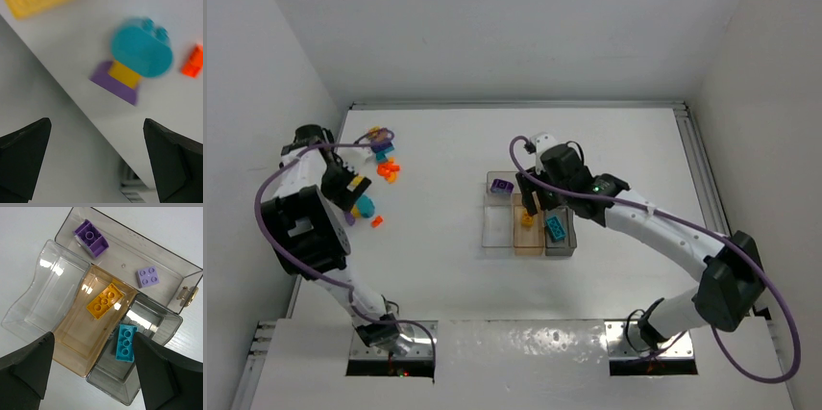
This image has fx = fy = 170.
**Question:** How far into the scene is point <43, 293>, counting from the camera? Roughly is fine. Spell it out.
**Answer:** three hundred nineteen millimetres

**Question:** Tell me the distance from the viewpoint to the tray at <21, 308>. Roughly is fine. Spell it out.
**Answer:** two hundred ninety-nine millimetres

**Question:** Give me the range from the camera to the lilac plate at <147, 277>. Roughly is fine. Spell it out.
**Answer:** two hundred ninety-three millimetres

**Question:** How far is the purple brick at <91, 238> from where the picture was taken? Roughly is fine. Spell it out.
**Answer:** two hundred seventy-two millimetres

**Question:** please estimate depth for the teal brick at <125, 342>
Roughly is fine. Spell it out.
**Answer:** two hundred ninety-five millimetres

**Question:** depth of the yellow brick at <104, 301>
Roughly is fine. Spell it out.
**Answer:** three hundred four millimetres

